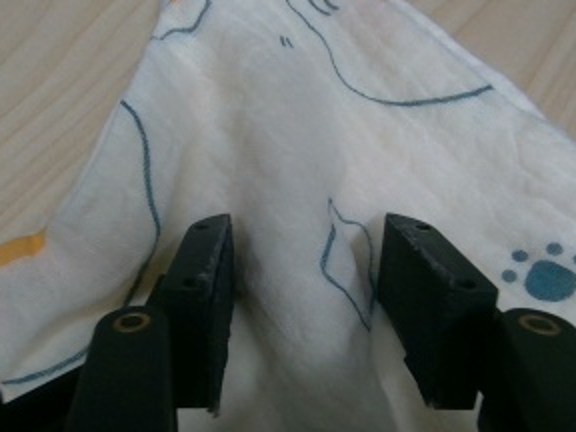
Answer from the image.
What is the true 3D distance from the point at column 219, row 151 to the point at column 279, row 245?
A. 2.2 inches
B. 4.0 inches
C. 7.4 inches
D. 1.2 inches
D
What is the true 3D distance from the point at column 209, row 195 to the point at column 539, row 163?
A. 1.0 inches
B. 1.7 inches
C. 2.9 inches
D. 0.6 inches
C
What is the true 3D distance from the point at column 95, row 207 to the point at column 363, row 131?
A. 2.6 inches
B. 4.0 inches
A
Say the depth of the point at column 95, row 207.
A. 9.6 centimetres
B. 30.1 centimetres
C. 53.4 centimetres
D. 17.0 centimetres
A
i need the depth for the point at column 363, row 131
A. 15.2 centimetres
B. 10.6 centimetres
B
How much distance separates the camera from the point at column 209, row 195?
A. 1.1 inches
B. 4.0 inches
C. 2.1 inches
B
